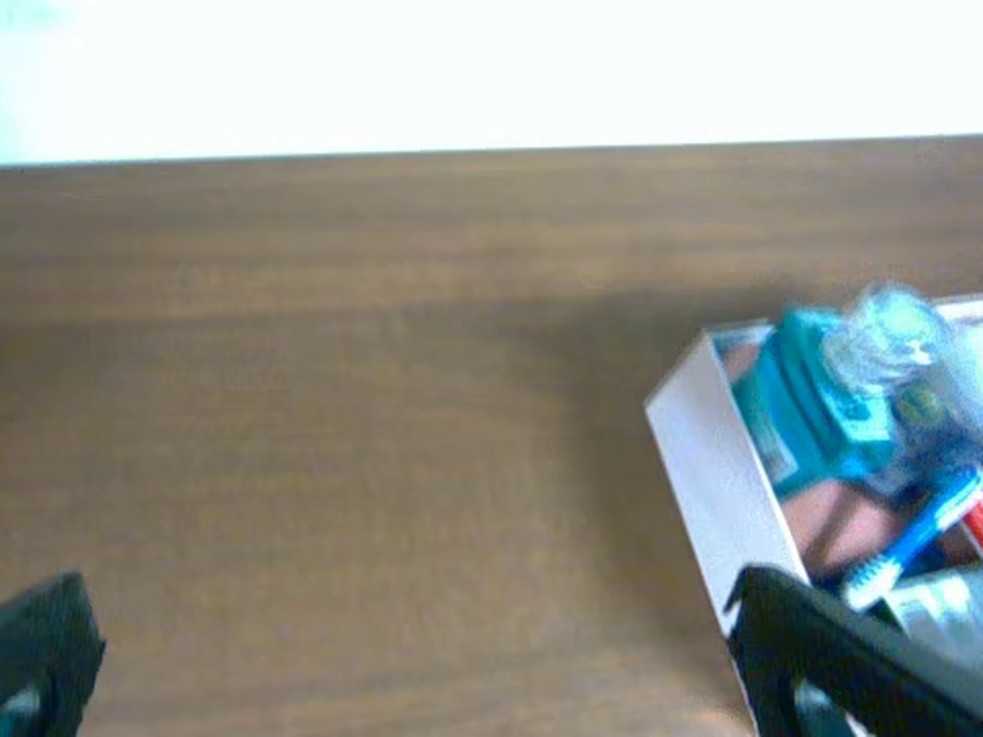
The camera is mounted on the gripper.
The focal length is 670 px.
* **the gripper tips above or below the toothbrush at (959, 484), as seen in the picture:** Below.
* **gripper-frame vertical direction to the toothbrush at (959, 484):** Down.
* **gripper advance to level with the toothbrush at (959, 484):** 23.7 cm.
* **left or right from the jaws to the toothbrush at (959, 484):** Right.
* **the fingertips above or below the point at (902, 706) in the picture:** Above.
